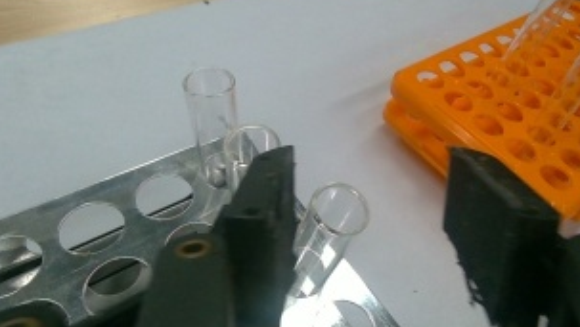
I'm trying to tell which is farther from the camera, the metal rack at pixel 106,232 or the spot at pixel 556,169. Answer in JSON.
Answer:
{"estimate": "spot at pixel 556,169"}
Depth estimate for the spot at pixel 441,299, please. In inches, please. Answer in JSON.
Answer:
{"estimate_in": 8.1}
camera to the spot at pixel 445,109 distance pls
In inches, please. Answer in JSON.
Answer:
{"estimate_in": 8.9}
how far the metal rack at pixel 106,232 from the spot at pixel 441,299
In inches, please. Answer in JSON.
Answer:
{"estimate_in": 6.3}
